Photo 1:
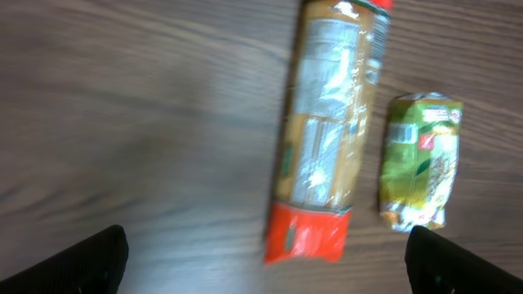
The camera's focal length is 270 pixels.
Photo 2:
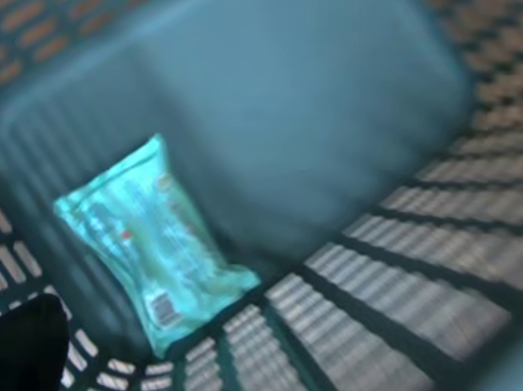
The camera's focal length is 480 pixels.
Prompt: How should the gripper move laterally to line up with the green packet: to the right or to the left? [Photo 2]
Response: Left.

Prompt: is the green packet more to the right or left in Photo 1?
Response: Right.

